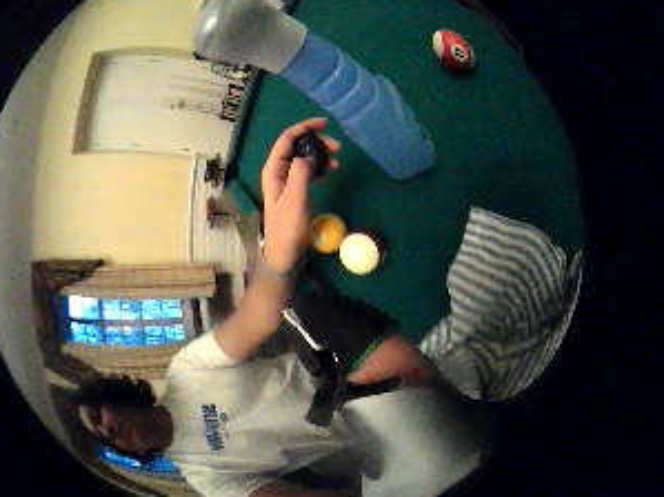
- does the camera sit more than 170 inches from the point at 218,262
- no
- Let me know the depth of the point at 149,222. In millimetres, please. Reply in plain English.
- The camera is separated from the point at 149,222 by 1407 millimetres.
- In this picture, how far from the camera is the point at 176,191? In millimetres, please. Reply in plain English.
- Relative to the camera, the point at 176,191 sits at a depth of 1613 millimetres.
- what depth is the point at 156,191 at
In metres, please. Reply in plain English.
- The camera sees the point at 156,191 at a depth of 1.409 metres.
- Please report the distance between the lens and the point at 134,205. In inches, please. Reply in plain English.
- From the lens, the point at 134,205 is about 47.5 inches away.
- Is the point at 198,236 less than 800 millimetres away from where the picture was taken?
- no
